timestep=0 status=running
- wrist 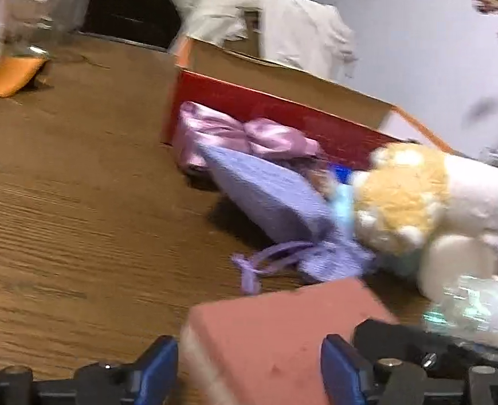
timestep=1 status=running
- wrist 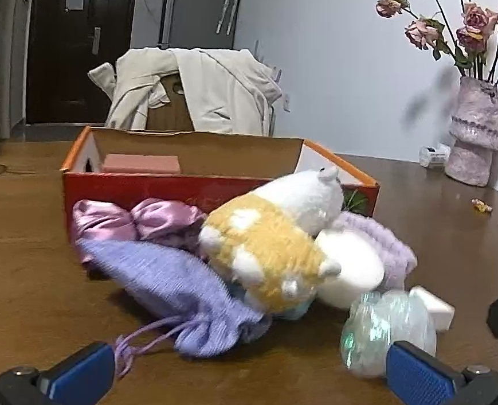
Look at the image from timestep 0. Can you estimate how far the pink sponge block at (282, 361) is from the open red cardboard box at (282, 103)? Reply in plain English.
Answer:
Going straight from the open red cardboard box at (282, 103) to the pink sponge block at (282, 361) covers 26.2 centimetres.
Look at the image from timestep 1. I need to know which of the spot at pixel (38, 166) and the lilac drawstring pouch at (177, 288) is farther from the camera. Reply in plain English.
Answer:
Between the spot at pixel (38, 166) and the lilac drawstring pouch at (177, 288), the object deeper in the scene is the spot at pixel (38, 166).
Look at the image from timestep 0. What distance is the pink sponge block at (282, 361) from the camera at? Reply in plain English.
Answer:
The camera's distance to the pink sponge block at (282, 361) comes out to 15.3 centimetres.
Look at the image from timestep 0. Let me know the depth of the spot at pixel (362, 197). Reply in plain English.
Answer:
The spot at pixel (362, 197) appears at a camera distance of 25.9 centimetres.
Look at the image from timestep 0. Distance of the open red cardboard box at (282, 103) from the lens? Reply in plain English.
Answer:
The open red cardboard box at (282, 103) has a depth from the camera of 37.0 centimetres.
